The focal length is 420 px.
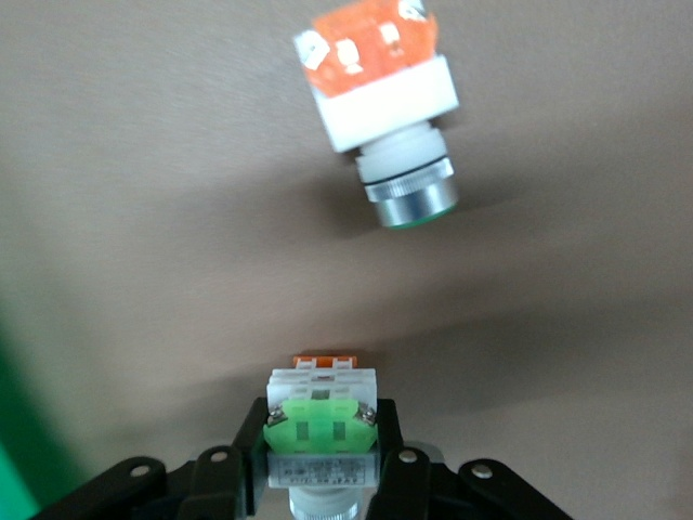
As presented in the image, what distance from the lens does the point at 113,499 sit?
9.6 cm

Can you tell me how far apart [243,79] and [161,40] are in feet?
0.09

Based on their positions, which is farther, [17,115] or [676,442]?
[676,442]

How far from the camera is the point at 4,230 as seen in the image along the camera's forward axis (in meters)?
0.15

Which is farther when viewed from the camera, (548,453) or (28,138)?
(548,453)

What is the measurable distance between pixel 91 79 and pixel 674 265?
216 millimetres

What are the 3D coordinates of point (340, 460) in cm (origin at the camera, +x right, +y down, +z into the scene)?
(-0.3, 6.3, 13.5)

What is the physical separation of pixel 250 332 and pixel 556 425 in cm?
13.5

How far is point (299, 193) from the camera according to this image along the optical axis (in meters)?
0.15

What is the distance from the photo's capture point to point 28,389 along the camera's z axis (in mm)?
168

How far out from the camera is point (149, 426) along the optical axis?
17.8 cm

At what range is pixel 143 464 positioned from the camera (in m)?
0.11

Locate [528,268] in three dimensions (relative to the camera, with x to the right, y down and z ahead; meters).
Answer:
(0.067, 0.001, 0.156)

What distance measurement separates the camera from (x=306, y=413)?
0.13m

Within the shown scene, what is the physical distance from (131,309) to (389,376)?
105mm

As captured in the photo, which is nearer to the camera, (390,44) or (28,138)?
(390,44)

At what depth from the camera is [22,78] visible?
0.14 m

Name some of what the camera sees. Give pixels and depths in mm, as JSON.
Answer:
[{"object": "green-faced button", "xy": [321, 425], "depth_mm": 134}]
